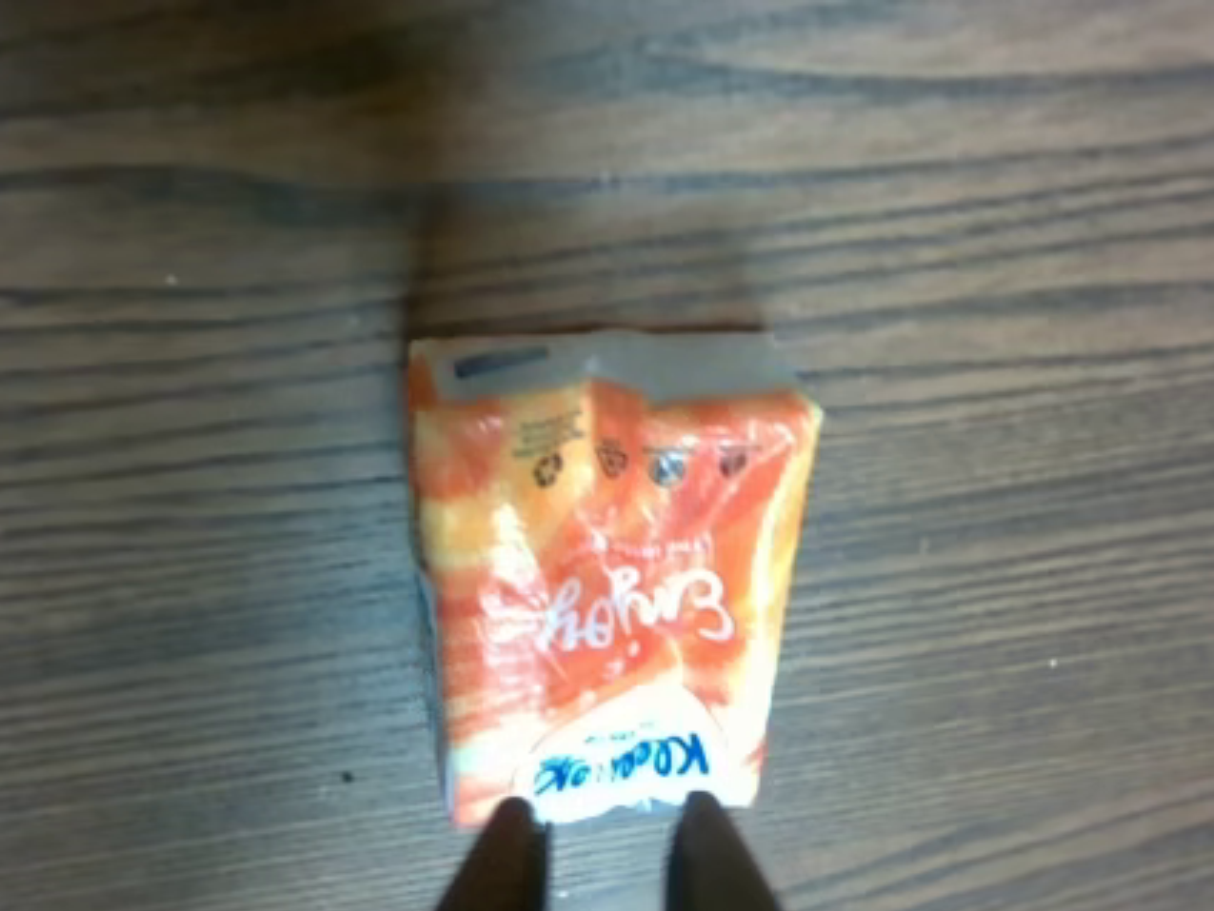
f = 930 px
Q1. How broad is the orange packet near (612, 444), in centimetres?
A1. 5.1 centimetres

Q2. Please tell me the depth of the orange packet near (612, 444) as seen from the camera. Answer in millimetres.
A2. 117 millimetres

